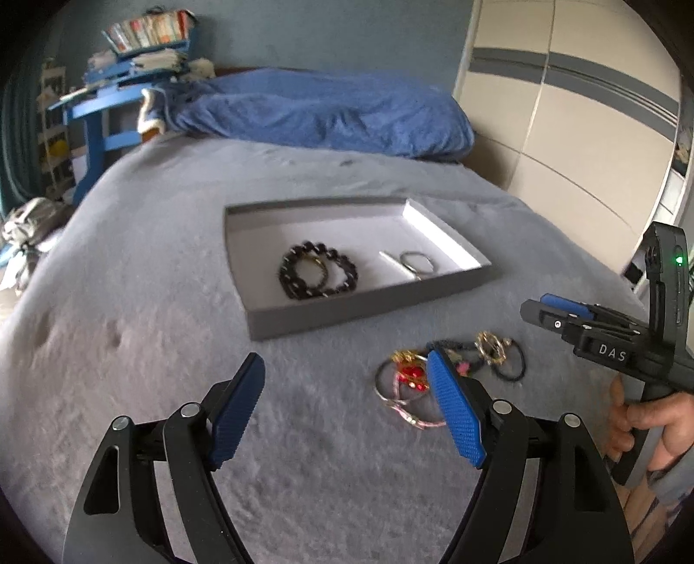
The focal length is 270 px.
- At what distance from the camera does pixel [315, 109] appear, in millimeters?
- About 857 mm.
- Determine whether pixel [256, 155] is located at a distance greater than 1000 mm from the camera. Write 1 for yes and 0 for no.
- 0
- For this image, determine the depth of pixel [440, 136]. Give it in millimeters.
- It's 917 mm away.
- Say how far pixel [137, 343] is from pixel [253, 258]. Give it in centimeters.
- 15.8 cm or so.
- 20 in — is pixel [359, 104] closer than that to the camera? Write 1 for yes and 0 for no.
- 0
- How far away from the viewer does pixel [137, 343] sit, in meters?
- Pixel [137, 343] sits about 0.173 m away.
